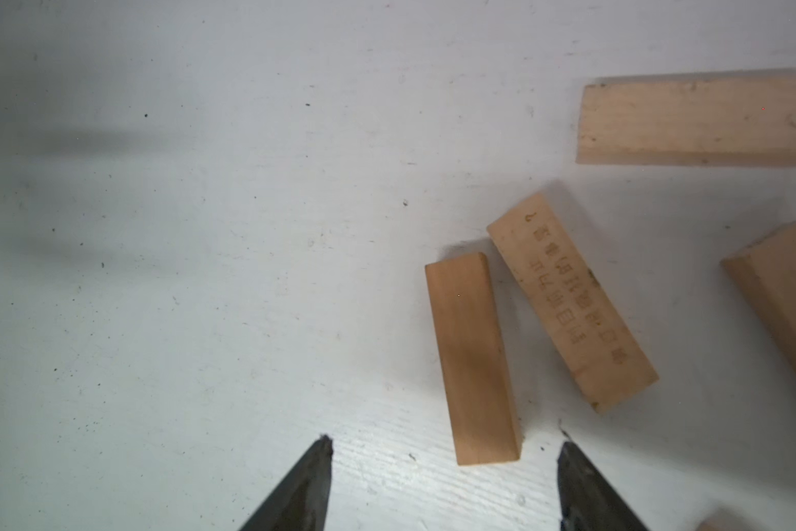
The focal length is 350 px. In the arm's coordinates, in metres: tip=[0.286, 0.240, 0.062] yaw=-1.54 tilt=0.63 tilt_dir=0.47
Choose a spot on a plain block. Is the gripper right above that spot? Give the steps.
Plain block: pixel (471, 359)
Going straight down, the gripper lands at: (469, 417)
Error right in the image ~ 0.001 m
Error up in the image ~ 0.021 m
Image right, in the arm's axes = (cos(yaw), sin(yaw)) = (cos(-1.54), sin(-1.54)) = (0.031, -1.000)
Image up, in the arm's axes = (-sin(yaw), cos(yaw)) = (1.000, 0.031)
Move = error right * image right + error up * image up = 0.001 * (0.031, -1.000) + 0.021 * (1.000, 0.031) = (0.021, 0.000) m
New position = tip + move = (0.286, 0.240) + (0.021, 0.000) = (0.307, 0.240) m
Length of the move = sqrt(0.021**2 + 0.000**2) = 0.021 m
Lined up (within 0.02 m)? 0.021 >= 0.02, so no
